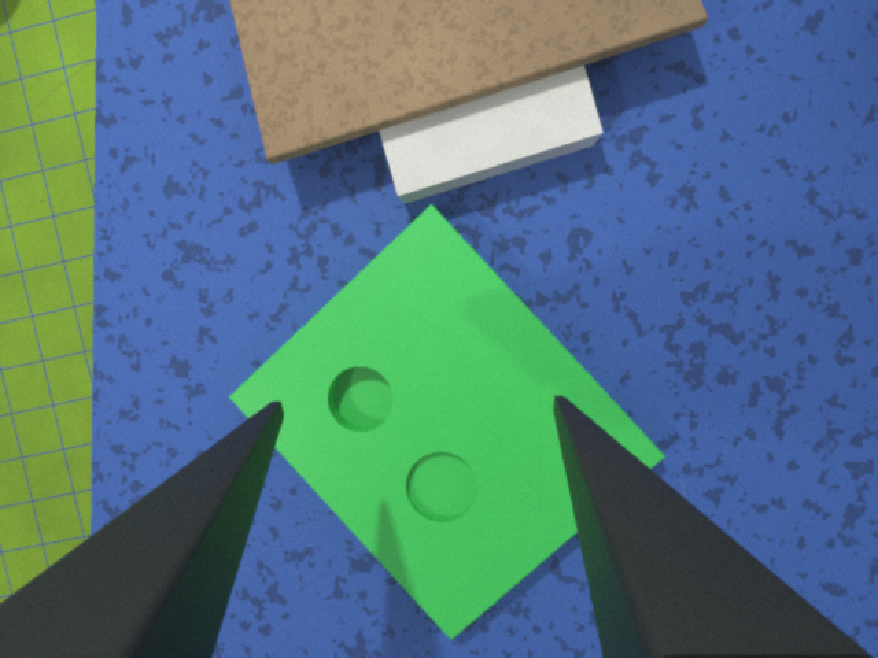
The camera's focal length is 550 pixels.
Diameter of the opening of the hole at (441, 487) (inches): 1.0
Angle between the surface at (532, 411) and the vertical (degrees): 90
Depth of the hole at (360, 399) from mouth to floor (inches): 0.3
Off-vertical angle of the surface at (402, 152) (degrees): 90
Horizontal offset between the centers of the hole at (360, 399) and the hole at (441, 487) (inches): 1.6
